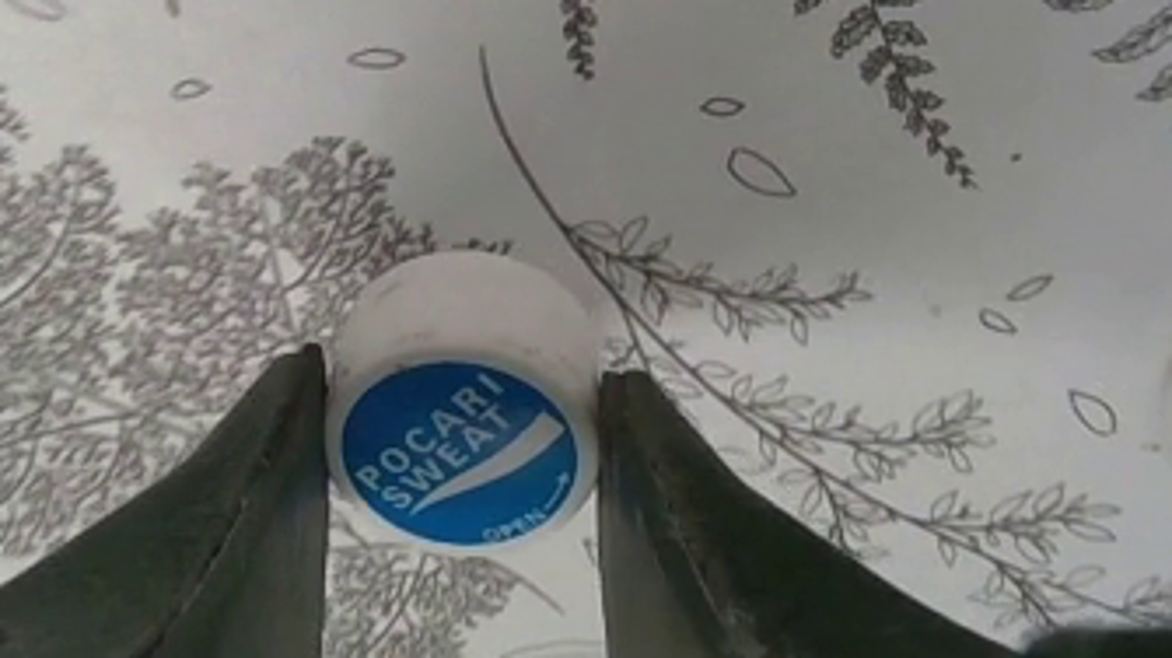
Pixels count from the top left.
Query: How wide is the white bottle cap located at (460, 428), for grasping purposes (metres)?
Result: roughly 0.026 m
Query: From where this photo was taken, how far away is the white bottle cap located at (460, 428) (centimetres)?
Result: roughly 13.7 cm
